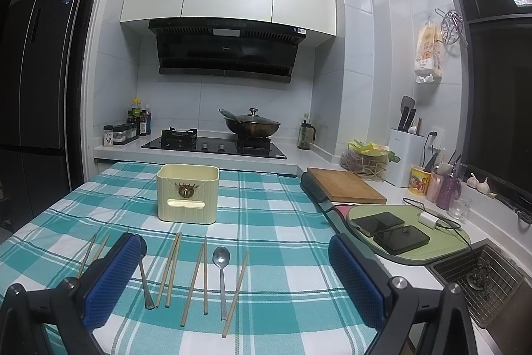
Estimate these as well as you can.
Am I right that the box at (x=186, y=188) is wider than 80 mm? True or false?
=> true
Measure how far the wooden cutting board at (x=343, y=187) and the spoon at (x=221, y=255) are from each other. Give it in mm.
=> 497 mm
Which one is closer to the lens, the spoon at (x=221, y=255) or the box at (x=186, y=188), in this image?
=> the spoon
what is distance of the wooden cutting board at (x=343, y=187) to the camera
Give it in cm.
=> 71.6 cm
